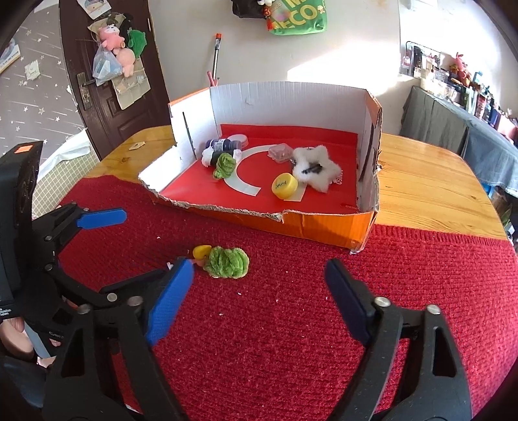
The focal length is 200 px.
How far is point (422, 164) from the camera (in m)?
0.27
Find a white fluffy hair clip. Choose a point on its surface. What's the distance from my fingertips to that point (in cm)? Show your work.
Where the fingertips would meet: pixel (259, 261), depth ≈ 12.9 cm
White fluffy hair clip: pixel (313, 168), depth ≈ 23.5 cm
Forward = object depth - fingertip depth = 23.5 - 12.9 = 10.6 cm
Right of the fingertips ≈ 6.8 cm
Down from the fingertips ≈ -8.3 cm
Straight-line distance = √(forward² + right² + down²) = √(10.6² + 6.8² + (-8.3)²) = 15.1 cm
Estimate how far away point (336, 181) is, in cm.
24.0
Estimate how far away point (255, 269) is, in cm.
17.3
